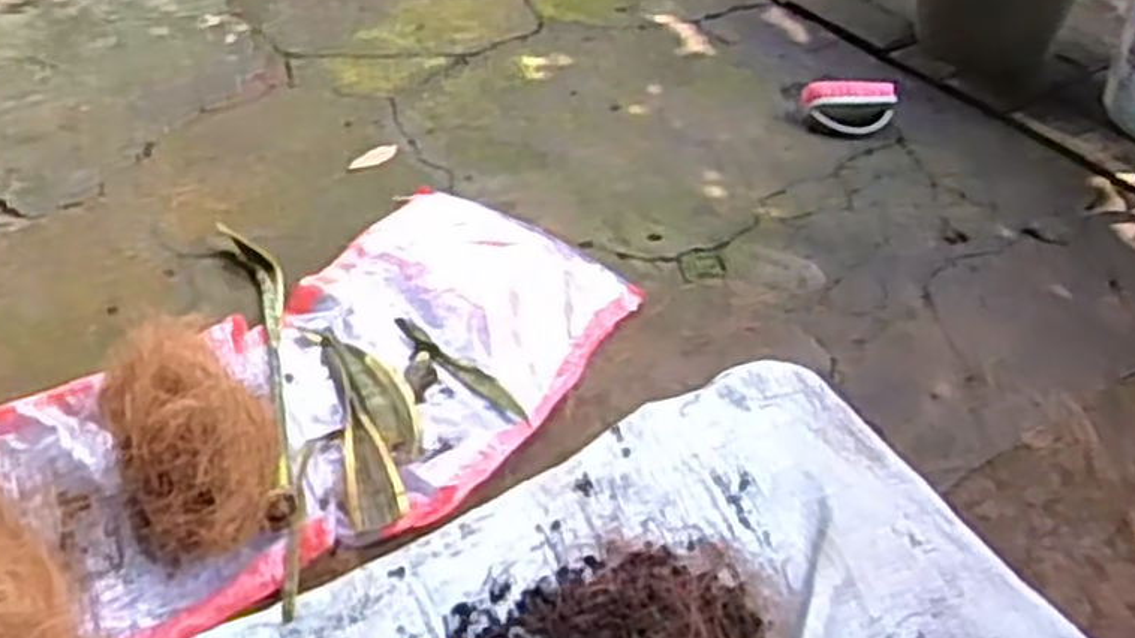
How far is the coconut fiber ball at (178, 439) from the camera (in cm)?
88.3
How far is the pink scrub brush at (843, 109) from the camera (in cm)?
147.3
